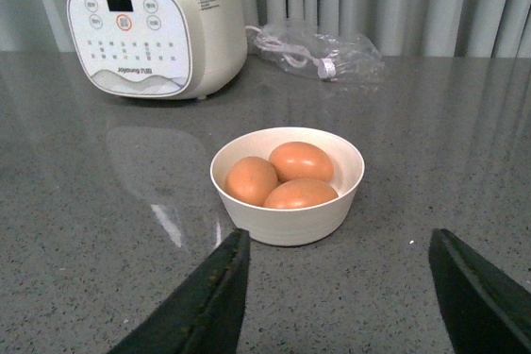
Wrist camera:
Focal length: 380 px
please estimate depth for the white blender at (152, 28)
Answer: 0.434m
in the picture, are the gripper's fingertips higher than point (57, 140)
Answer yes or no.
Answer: No
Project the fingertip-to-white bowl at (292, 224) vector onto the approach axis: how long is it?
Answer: 0.120m
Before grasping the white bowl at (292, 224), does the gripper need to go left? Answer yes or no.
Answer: Yes
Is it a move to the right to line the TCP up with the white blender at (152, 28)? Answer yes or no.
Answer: No
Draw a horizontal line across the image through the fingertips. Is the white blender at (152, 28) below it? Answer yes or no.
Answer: No
